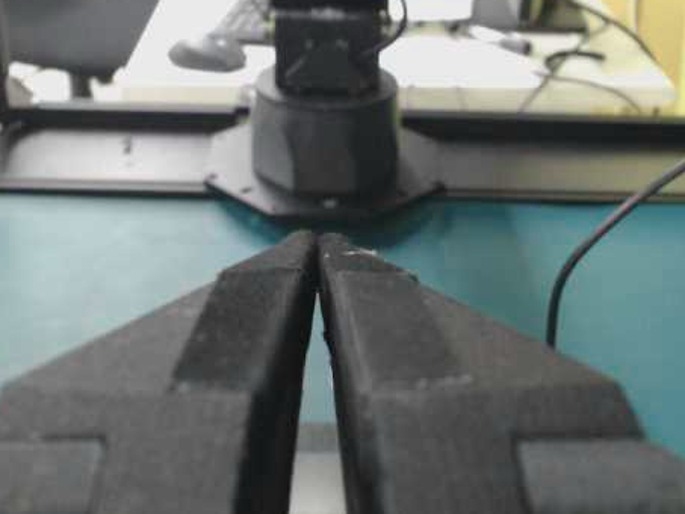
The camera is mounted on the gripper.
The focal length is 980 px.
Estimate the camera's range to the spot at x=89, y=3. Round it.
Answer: Approximately 1.97 meters.
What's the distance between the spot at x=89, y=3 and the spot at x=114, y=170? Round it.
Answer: I get 1.24 meters.
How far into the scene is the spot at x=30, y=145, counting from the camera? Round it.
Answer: The depth is 0.90 meters.
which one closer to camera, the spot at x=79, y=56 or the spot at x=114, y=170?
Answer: the spot at x=114, y=170
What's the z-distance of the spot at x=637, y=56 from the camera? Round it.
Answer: That's 1.20 meters.
